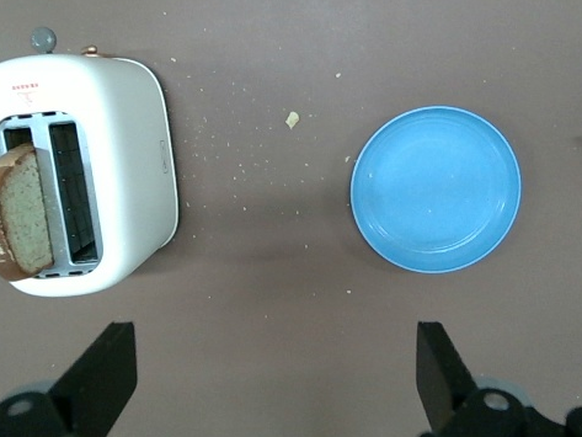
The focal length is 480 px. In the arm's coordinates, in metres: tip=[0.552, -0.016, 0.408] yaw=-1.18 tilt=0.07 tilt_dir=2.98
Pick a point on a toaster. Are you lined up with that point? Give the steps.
Toaster: pixel (89, 108)
Spot straight below the gripper: (313, 151)
Offset right in the picture: about -0.190 m
Offset up in the picture: about 0.064 m
Picture right, in the arm's axes = (cos(yaw), sin(yaw)) = (cos(-1.18), sin(-1.18)) = (0.381, -0.925)
Picture up, in the arm's axes = (-sin(yaw), cos(yaw)) = (0.925, 0.381)
Move = offset right * picture right + offset up * picture up = -0.190 * (0.381, -0.925) + 0.064 * (0.925, 0.381) = (-0.013, 0.200) m
Target = tip + move = (0.552, -0.016) + (-0.013, 0.200) = (0.539, 0.184) m
Distance to move = sqrt((-0.013)^2 + 0.200^2) = 0.200 m
Lined up (within 0.02 m)? 0.200 >= 0.02, so no
